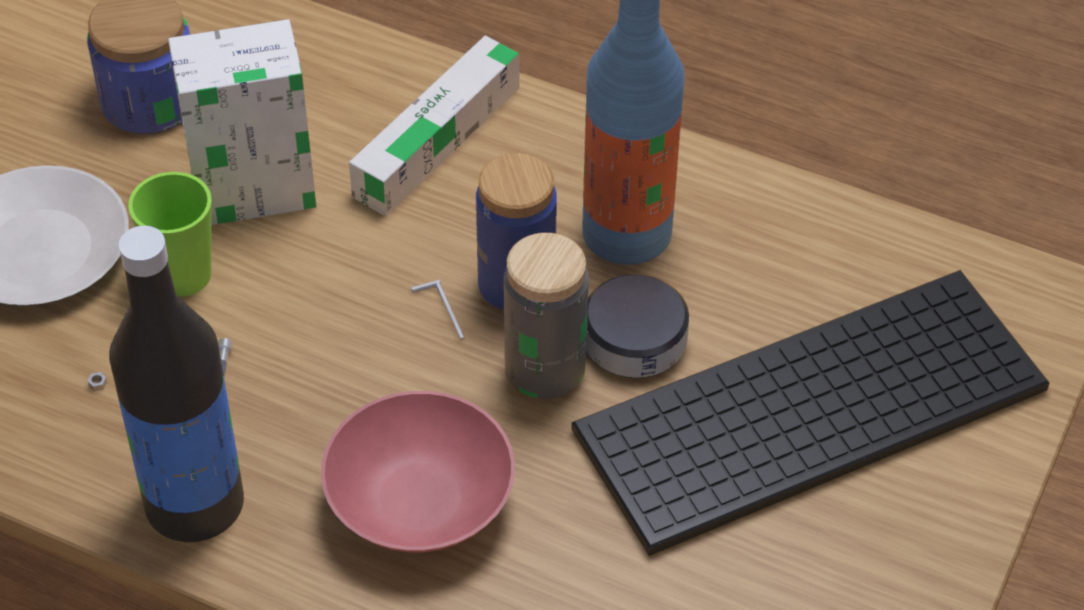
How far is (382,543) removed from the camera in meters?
1.627

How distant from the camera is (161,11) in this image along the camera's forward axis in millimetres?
1895

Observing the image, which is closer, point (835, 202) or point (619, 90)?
point (619, 90)

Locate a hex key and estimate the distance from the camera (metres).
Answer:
[444, 303], 1.820 metres

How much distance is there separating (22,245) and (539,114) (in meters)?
0.458

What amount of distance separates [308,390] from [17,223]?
0.308 m

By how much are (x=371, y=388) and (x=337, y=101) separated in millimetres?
320

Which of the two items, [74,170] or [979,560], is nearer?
[979,560]

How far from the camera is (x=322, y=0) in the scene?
3.064 metres

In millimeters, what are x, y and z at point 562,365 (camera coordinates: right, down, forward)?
(16, 47, 1728)

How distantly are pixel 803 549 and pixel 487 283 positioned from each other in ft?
1.108

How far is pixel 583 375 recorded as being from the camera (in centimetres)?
176.9

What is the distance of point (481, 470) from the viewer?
67.09 inches

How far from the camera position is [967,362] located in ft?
5.800

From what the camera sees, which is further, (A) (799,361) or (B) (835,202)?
(B) (835,202)

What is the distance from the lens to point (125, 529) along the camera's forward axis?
168.3 centimetres

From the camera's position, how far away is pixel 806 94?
116.34 inches

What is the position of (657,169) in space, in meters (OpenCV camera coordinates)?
(0.092, -0.107, 1.770)
